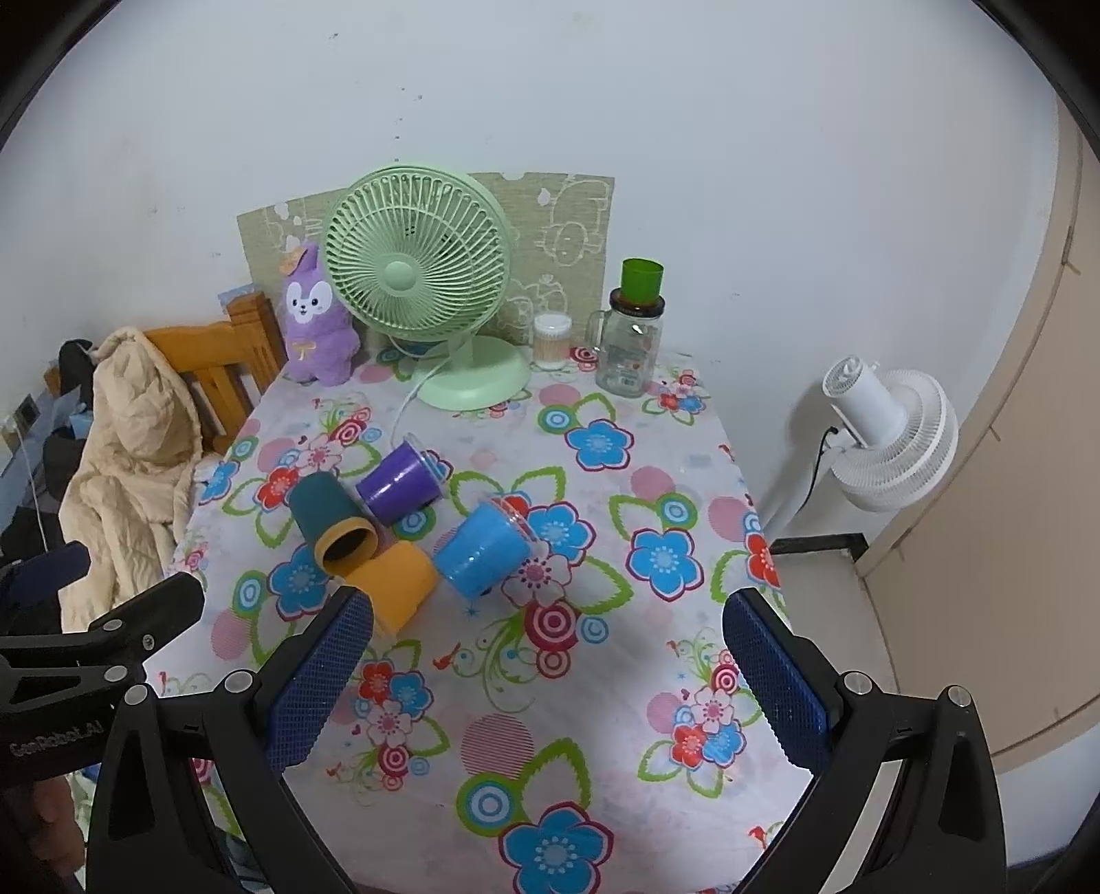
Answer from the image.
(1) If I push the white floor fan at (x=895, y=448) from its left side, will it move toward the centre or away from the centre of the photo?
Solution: away from the centre
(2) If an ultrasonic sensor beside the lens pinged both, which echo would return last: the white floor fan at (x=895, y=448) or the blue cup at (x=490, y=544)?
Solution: the white floor fan
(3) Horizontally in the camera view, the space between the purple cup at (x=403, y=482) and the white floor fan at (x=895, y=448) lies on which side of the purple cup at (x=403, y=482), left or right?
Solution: right
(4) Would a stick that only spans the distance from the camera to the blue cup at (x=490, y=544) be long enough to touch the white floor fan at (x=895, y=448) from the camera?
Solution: no
